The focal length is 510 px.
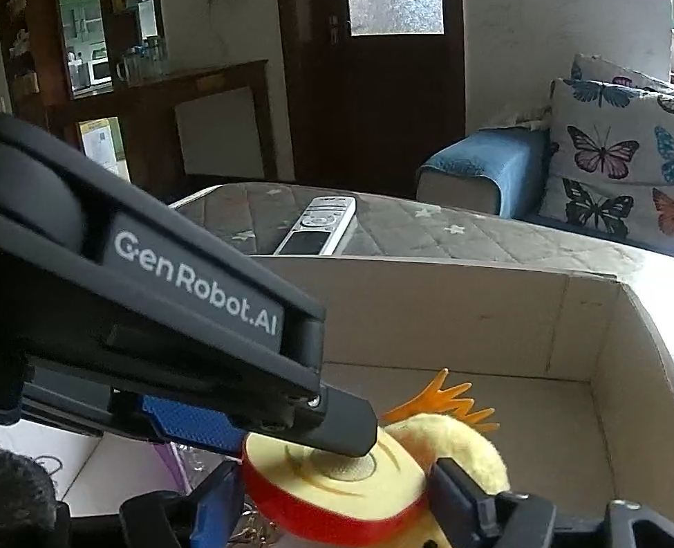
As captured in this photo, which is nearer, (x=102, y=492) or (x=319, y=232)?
(x=102, y=492)

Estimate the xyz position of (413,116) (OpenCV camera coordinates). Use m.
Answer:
(0.333, -0.704, 2.197)

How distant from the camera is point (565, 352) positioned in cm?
26.1

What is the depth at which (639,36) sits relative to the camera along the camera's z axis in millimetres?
1416

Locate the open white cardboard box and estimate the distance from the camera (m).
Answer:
[640, 340], 0.205 m

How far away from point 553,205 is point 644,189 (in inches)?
10.95

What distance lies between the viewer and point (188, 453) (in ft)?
0.778

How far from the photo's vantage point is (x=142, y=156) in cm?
272.4

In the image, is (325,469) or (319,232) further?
(319,232)

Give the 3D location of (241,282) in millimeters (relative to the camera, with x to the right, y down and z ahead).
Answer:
(-16, 1, 85)

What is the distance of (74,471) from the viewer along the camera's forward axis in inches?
8.84

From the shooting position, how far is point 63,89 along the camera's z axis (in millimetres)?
3573

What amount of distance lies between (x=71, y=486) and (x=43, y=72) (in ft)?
13.732

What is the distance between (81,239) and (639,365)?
0.225 m

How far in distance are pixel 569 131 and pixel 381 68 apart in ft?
3.504

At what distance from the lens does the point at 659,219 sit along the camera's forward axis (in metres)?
1.210

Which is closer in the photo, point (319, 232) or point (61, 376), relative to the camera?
point (61, 376)

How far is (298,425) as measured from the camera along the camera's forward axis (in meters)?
0.116
